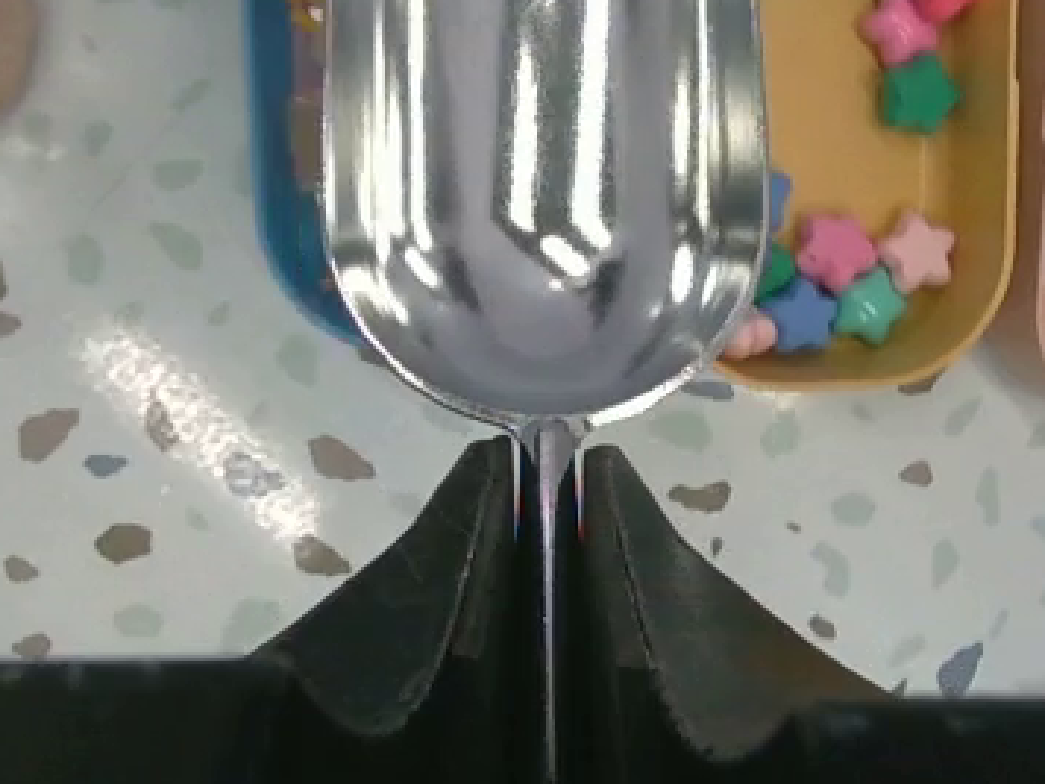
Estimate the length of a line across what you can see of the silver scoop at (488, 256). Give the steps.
Physical size ≈ 4.7 cm
Opposite edges: (330, 256), (758, 256)
Size in the image = 758 - 330 = 428 px
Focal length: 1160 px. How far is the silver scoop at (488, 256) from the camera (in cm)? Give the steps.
Depth = focal length × physical size / size in the image = 1160 × 4.7 / 428 = 12.7 cm
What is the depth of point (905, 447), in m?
0.369
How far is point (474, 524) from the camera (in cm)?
11.2
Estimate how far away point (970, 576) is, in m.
0.378
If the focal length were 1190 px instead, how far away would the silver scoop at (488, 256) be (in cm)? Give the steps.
Depth = focal length × physical size / size in the image = 1190 × 4.7 / 428 = 13.1 cm
